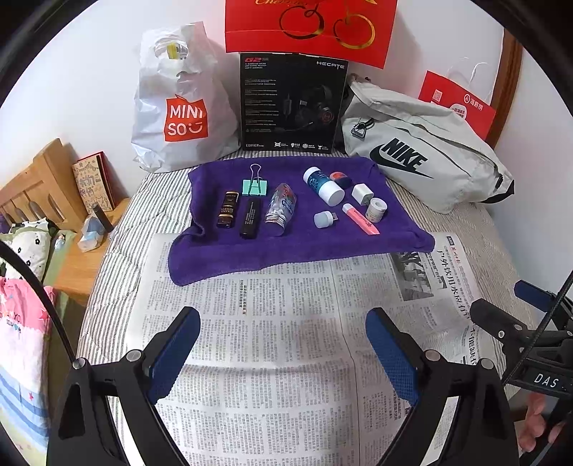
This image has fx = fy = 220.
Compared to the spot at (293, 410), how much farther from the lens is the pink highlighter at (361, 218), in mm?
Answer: 154 mm
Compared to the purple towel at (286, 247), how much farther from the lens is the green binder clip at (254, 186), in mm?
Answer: 91 mm
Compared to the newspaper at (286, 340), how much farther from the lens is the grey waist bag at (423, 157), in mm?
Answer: 110 mm
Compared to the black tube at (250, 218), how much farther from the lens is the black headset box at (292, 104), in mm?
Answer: 61 mm
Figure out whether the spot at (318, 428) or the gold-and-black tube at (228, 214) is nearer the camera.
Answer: the spot at (318, 428)
